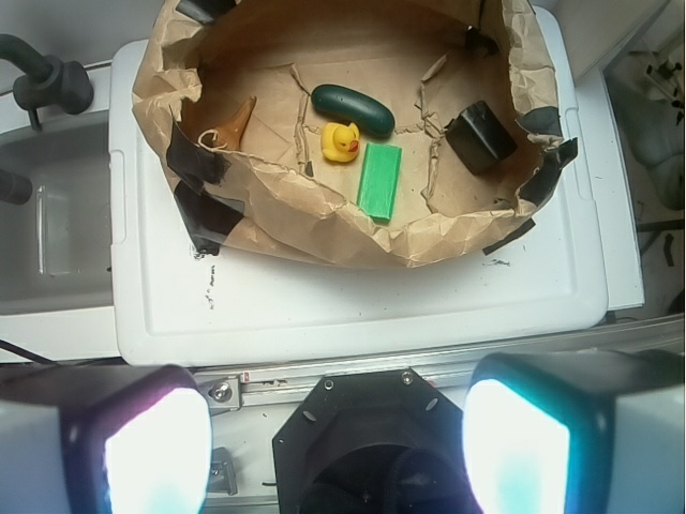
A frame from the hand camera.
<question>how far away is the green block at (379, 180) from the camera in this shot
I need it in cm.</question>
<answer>28.6 centimeters</answer>
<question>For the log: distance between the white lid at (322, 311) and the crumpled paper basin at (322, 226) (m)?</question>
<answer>0.116 meters</answer>
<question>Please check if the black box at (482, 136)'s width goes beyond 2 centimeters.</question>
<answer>yep</answer>
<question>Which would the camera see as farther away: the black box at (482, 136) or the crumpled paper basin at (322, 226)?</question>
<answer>the black box</answer>
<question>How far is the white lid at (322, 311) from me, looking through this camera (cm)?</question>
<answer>28.9 centimeters</answer>
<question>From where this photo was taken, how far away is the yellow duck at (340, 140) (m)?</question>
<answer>0.277 meters</answer>
